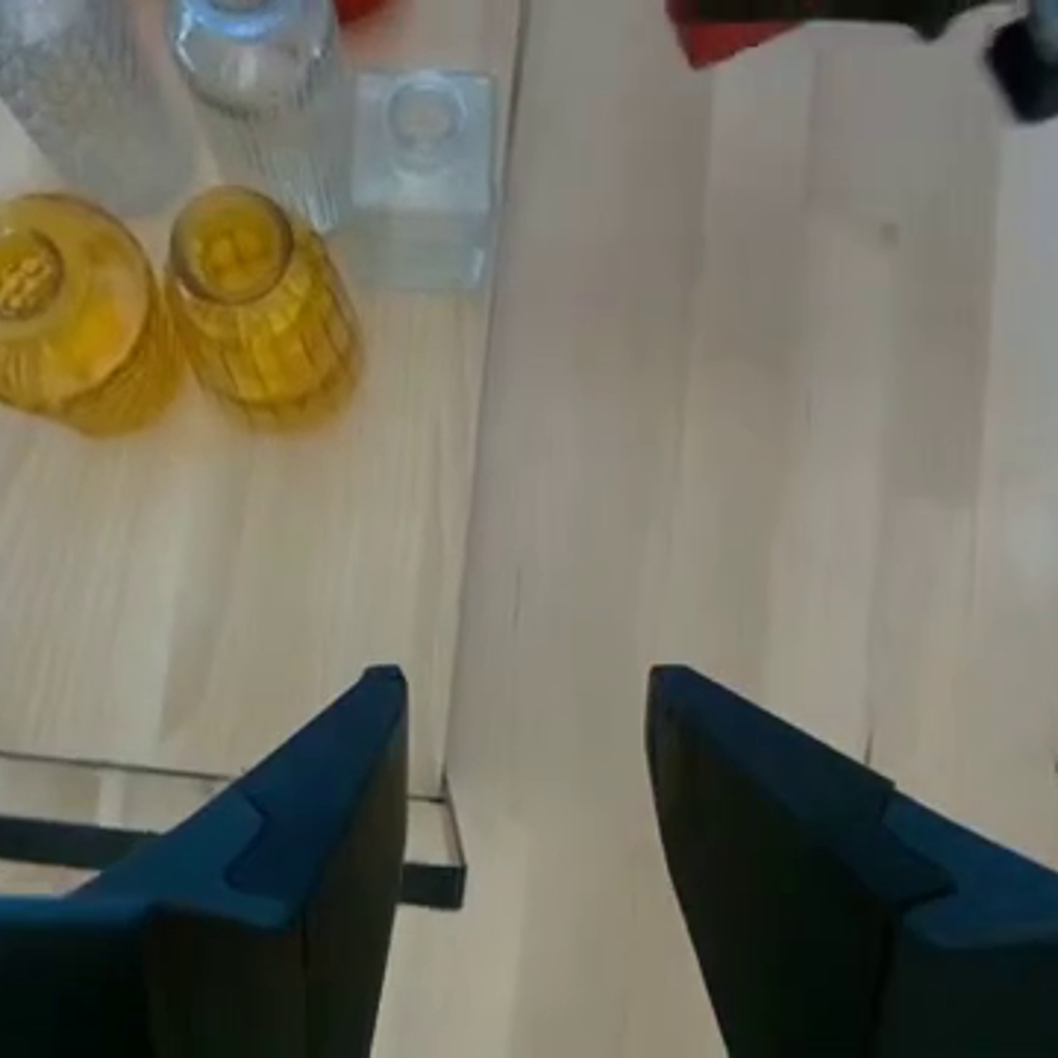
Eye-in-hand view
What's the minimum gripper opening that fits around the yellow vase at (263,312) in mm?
Roughly 53 mm.
